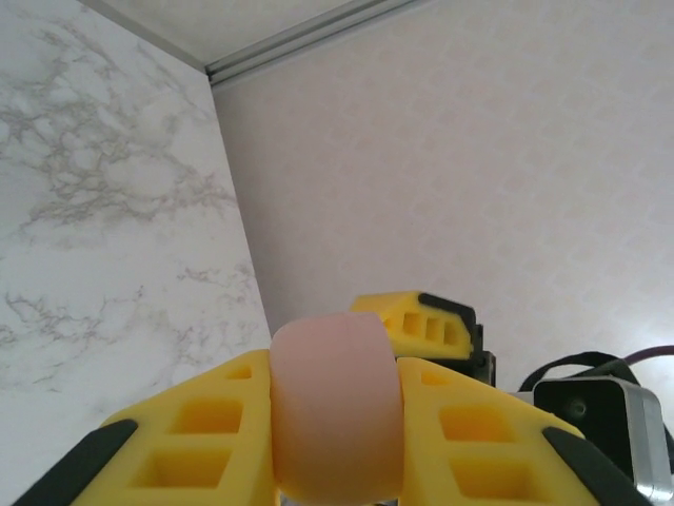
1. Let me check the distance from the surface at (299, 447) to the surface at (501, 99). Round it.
71 cm
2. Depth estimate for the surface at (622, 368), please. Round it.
23 cm
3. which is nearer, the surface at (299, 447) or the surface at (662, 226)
the surface at (299, 447)
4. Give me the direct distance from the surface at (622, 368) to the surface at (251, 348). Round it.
53 cm
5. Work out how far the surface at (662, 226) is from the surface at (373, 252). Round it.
44 cm
